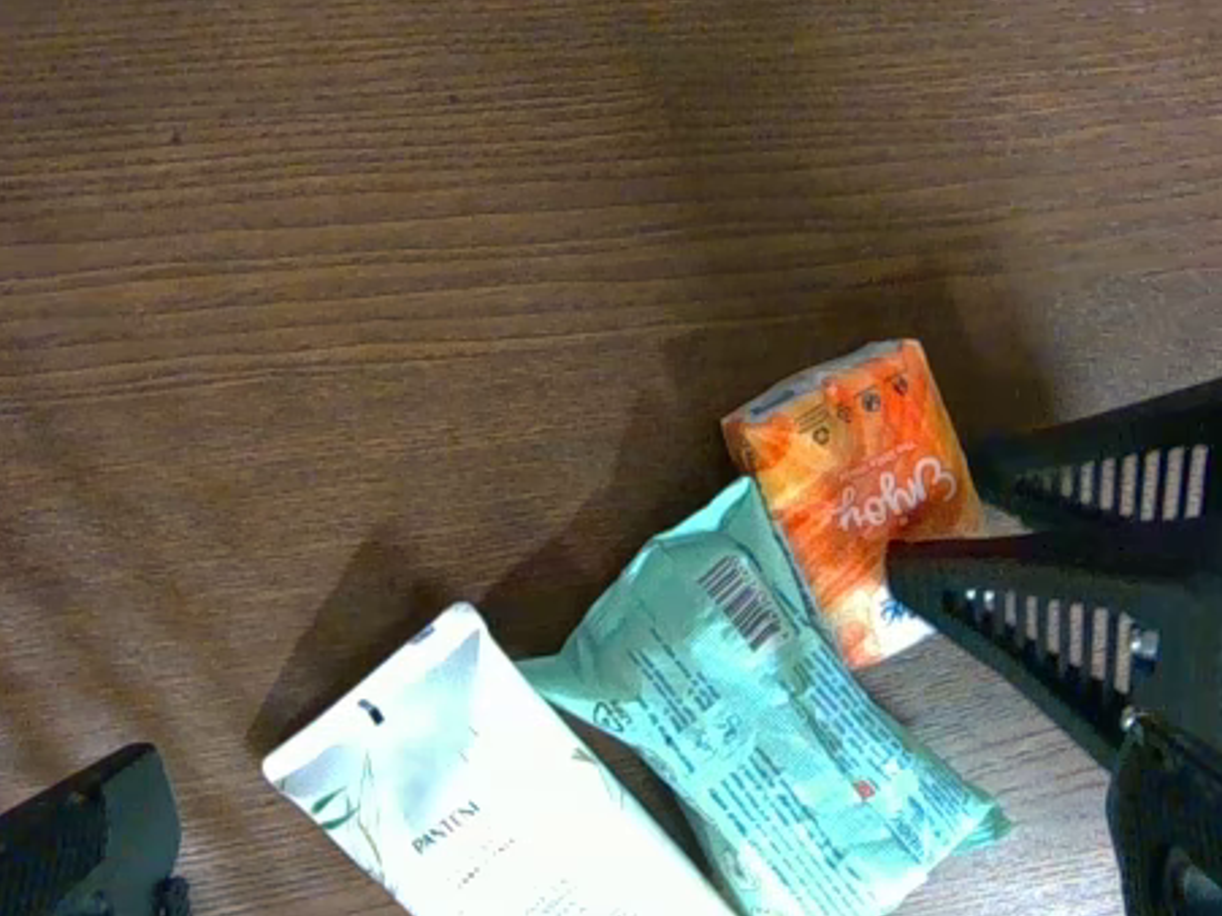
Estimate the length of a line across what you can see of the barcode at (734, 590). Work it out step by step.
Physical span ≈ 2.3 cm
Opposite edges: (714, 564), (772, 638)
Span in the image = √((772 − 714)² + (638 − 564)²) = 94 px
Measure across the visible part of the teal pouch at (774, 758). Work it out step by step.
Physical span ≈ 11.2 cm
Opposite edges: (628, 565), (888, 909)
Span in the image = √((888 − 628)² + (909 − 565)²) = 431 px
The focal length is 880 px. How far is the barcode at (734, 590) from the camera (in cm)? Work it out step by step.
Distance = focal length × physical span / span in the image = 880 × 2.3 / 94 = 21.5 cm
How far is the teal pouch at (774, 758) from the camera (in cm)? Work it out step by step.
Distance = focal length × physical span / span in the image = 880 × 11.2 / 431 = 22.9 cm
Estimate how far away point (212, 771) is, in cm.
23.4
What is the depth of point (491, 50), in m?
0.218
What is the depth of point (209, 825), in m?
0.236
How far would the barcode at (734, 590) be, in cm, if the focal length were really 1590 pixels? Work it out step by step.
Distance = focal length × physical span / span in the image = 1590 × 2.3 / 94 = 38.9 cm
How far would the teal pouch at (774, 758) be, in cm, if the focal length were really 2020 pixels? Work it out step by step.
Distance = focal length × physical span / span in the image = 2020 × 11.2 / 431 = 52.5 cm
